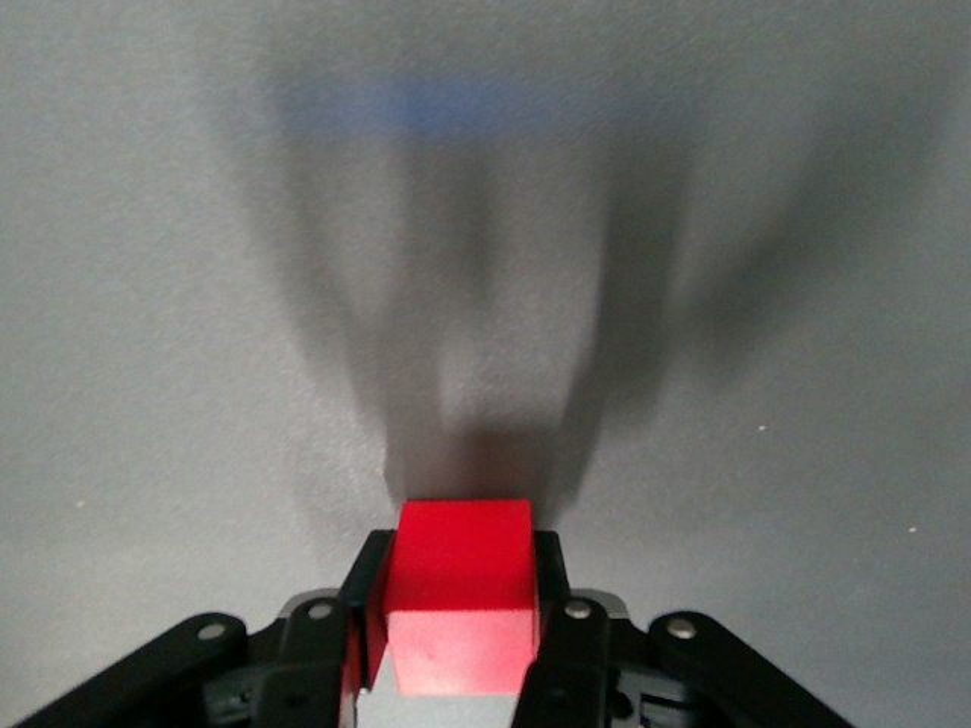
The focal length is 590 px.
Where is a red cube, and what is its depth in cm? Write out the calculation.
Pixel: (460, 586)
Edges: (461, 501), (461, 693)
Apparent size = 693 - 501 = 192 px
True size: about 4.6 cm
Distance from the camera = focal length * true size / apparent size = 590 * 4.6 / 192 = 14.1 cm
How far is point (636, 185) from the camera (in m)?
0.116
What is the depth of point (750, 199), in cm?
11.8
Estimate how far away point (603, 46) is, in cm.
10.3
